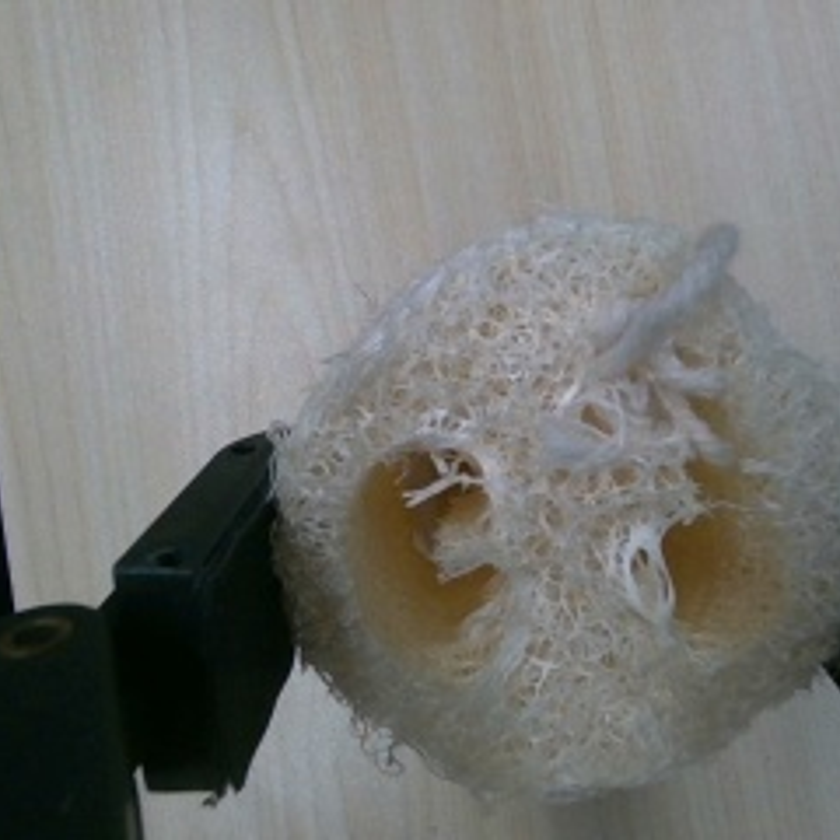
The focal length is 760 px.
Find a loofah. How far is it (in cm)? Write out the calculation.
Position in the image: (572, 533)
Endpoints: (420, 285), (711, 752)
Size in the image = √((711 - 420)² + (752 - 285)²) = 550 px
Actual size ≈ 4.9 cm
Distance = focal length × actual size / size in the image = 760 × 4.9 / 550 = 6.8 cm
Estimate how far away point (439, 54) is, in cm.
17.1
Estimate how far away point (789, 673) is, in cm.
7.0
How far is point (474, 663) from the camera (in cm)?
6.9
